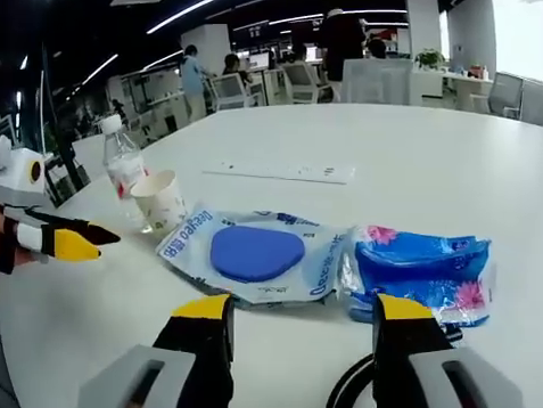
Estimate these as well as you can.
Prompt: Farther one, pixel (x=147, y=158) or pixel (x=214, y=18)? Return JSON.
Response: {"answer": "pixel (x=214, y=18)"}

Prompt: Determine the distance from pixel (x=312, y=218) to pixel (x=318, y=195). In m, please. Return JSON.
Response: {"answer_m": 0.054}

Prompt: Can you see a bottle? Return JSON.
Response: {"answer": true}

